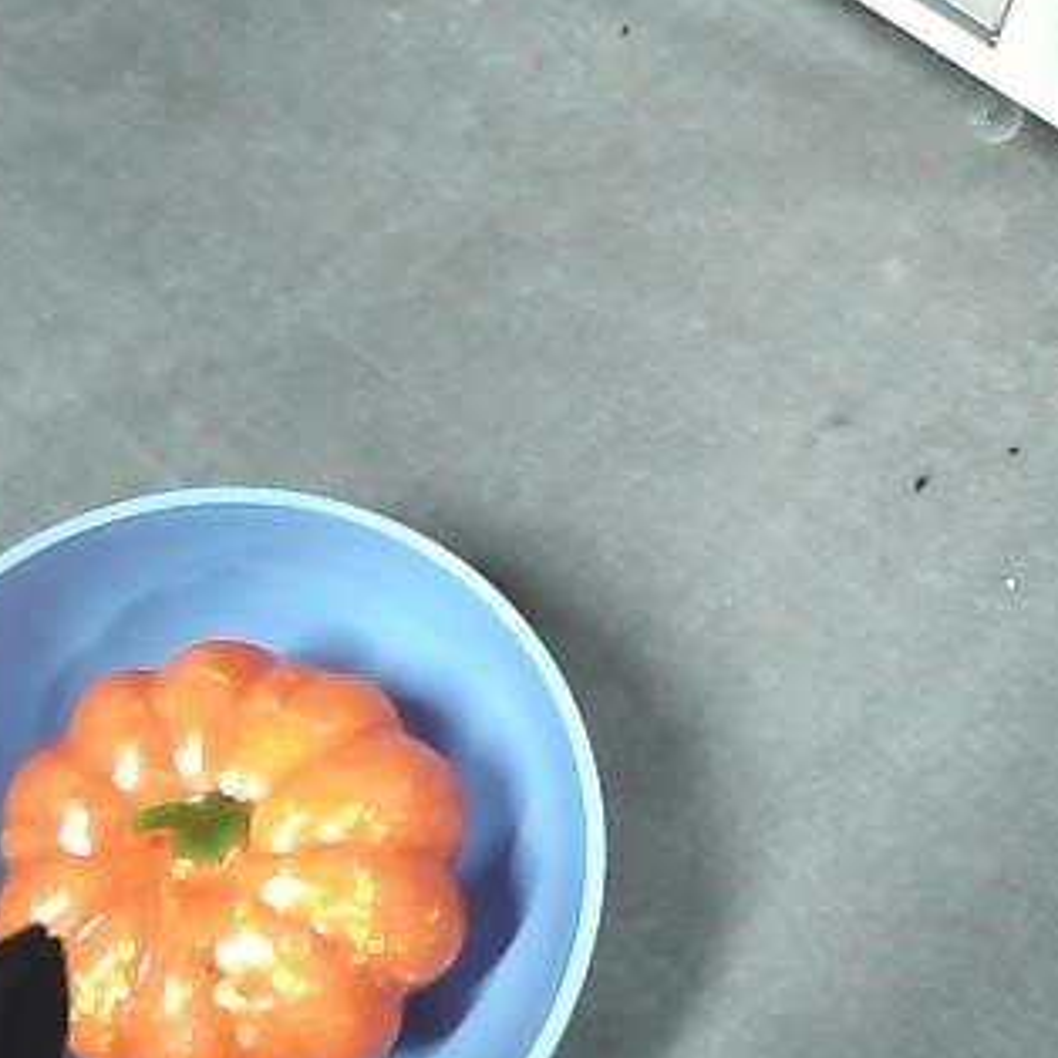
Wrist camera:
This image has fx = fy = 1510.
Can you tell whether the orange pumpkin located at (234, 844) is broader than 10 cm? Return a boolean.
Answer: false
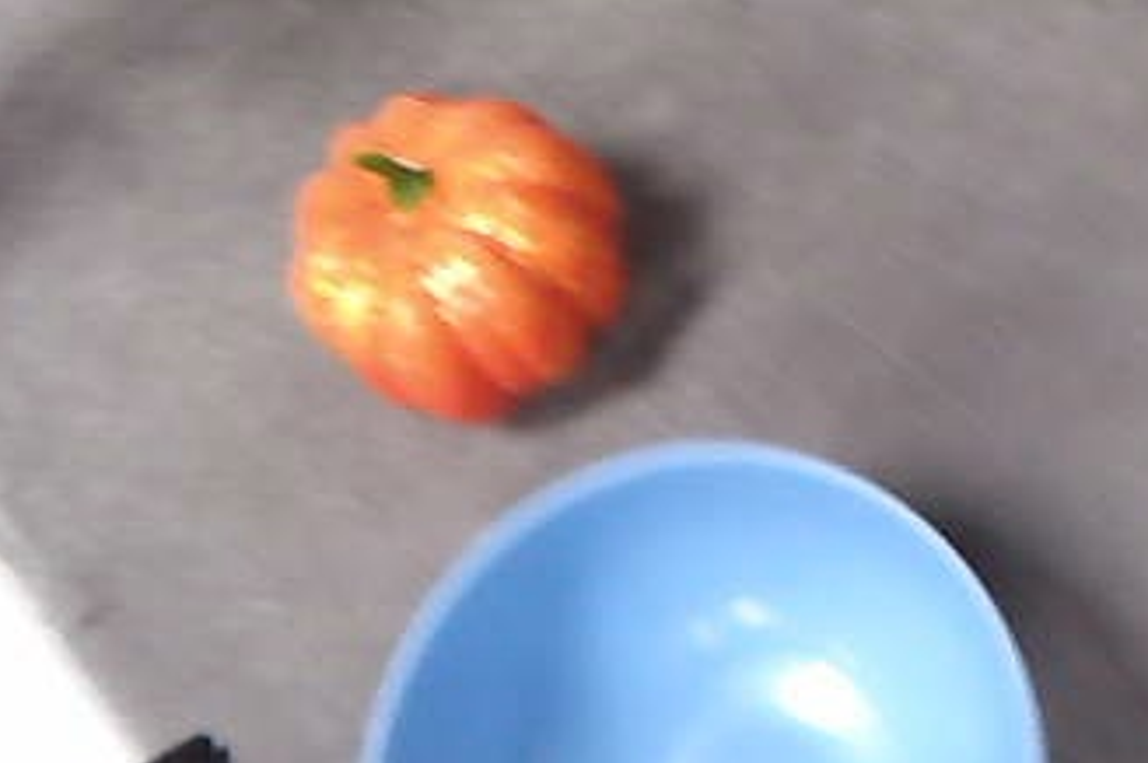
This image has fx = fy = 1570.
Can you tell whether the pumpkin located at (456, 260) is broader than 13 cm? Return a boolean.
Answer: false
